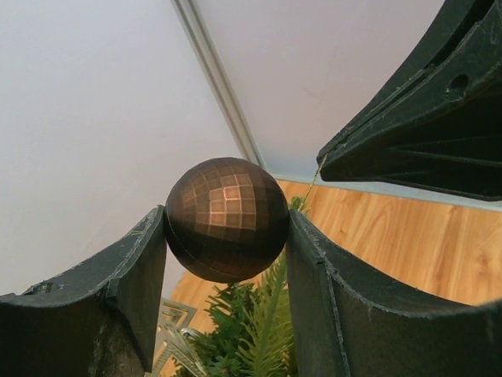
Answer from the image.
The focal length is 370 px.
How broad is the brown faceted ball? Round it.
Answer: 0.04 m.
